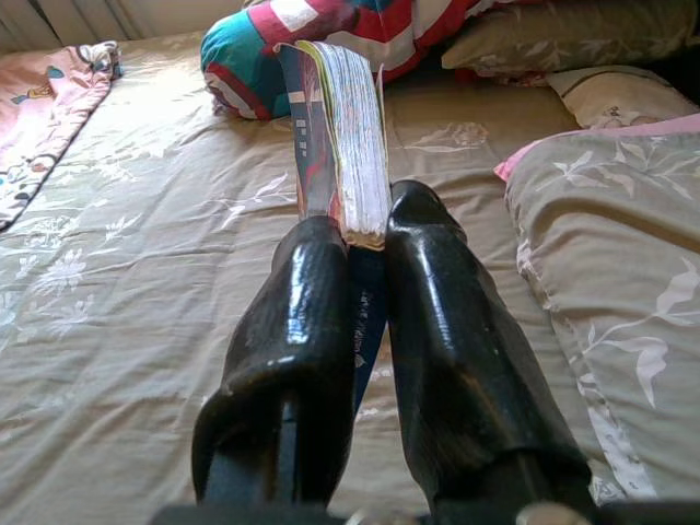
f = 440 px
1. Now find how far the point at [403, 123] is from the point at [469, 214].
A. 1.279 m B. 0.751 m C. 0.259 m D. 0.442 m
C. 0.259 m
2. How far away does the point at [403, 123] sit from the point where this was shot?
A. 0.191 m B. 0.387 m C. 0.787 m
C. 0.787 m
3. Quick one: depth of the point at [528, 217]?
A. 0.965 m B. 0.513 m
B. 0.513 m
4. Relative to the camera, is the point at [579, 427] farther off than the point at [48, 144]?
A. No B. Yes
A. No
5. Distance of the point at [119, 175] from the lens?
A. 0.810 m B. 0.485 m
A. 0.810 m
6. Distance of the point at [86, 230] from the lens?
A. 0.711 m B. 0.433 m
A. 0.711 m
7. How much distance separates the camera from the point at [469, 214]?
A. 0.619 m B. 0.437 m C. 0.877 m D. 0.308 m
A. 0.619 m
